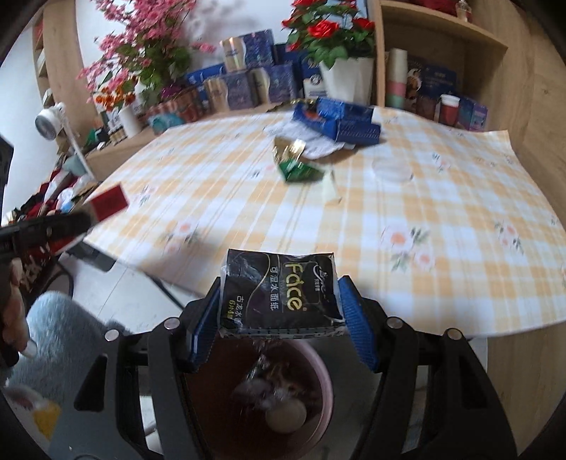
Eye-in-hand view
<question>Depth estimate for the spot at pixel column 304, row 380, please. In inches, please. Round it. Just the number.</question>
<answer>15</answer>
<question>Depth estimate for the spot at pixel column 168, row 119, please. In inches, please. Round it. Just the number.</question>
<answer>29</answer>
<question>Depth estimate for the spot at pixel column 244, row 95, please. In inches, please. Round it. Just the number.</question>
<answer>30</answer>
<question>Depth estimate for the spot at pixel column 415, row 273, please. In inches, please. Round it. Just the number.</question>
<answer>7</answer>
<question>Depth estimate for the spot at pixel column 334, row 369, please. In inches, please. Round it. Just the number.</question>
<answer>21</answer>
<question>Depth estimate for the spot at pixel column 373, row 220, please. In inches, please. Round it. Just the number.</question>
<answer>10</answer>
